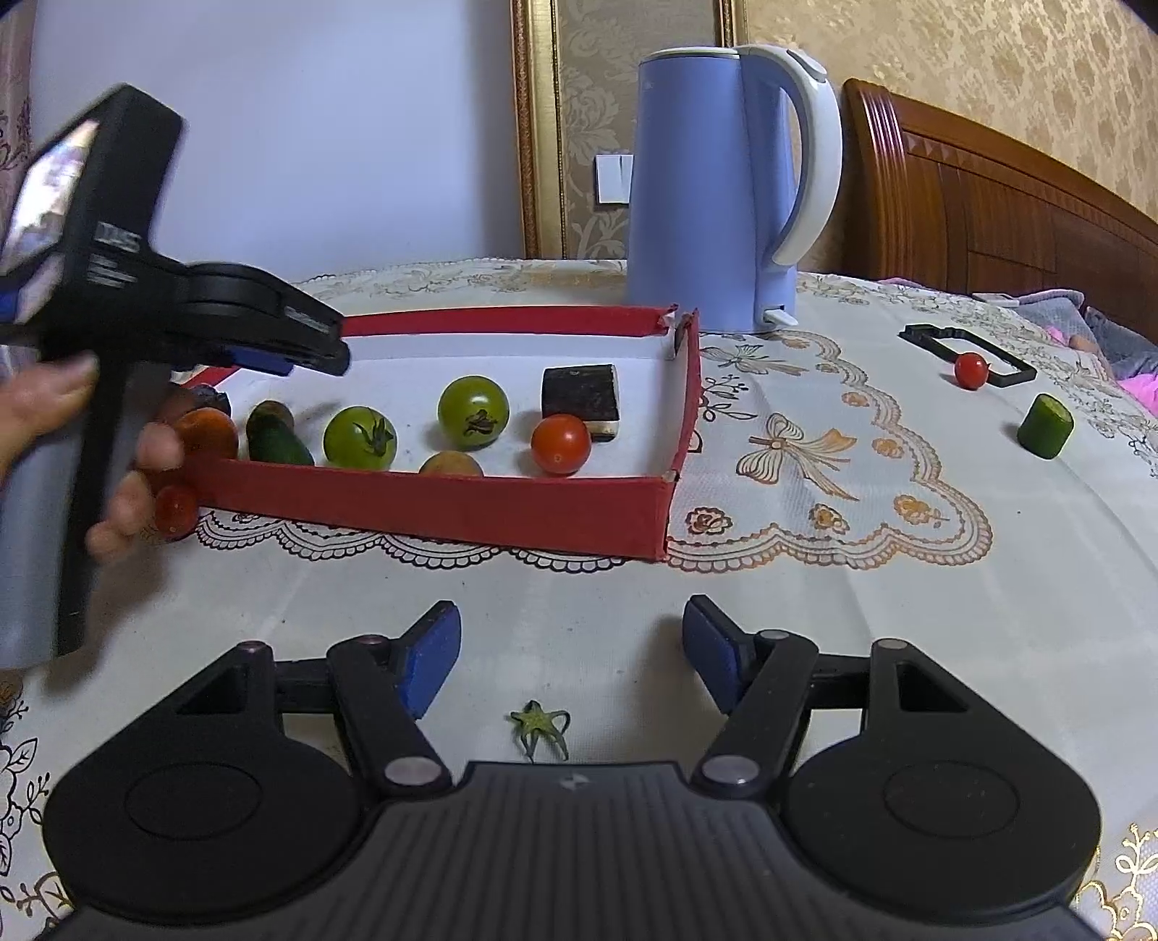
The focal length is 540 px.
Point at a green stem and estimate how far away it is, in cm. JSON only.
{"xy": [540, 726], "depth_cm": 13.8}
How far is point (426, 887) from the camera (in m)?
0.038
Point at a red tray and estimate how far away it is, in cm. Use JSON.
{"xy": [449, 507], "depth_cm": 19.2}
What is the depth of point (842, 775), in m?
0.051
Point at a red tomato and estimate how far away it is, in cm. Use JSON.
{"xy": [174, 509], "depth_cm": 20.6}
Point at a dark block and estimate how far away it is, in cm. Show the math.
Pixel: (581, 400)
Opposite edges: (542, 406), (618, 402)
Apparent span = √((618 − 542)² + (406 − 402)²) = 76 px
Actual span ≈ 3.5 cm
Distance = focal length × actual span / apparent span = 540 × 3.5 / 76 = 24.9 cm
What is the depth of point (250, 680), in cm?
7.4
